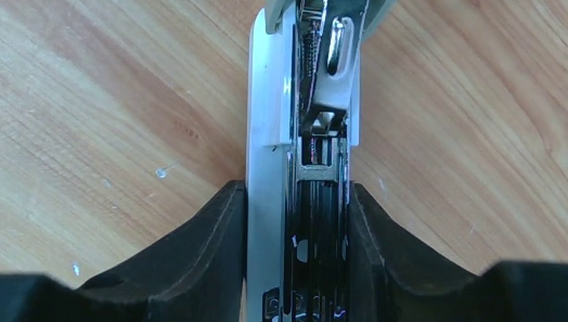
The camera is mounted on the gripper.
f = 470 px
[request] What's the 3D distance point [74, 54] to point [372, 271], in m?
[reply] Roughly 0.107m in a straight line.
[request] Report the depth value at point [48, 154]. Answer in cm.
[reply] Close to 14.0cm.
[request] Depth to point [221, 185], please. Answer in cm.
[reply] I'd say 15.2cm.
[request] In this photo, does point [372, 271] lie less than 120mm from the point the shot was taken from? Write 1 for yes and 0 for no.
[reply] 1
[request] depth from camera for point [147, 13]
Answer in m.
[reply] Approximately 0.137m.
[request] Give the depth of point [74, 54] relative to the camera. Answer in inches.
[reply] Roughly 5.3in from the viewpoint.
